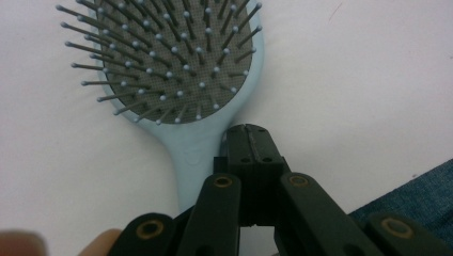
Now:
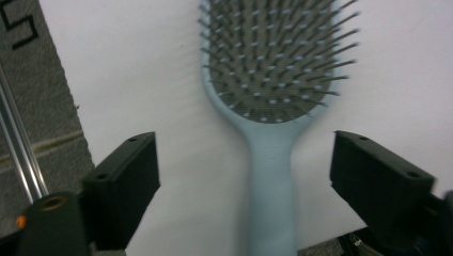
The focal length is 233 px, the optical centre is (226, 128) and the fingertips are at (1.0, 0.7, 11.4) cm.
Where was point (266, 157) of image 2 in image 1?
[188, 164]
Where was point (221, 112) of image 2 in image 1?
[133, 122]
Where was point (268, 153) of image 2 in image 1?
[189, 159]
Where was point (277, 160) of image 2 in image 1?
[201, 166]
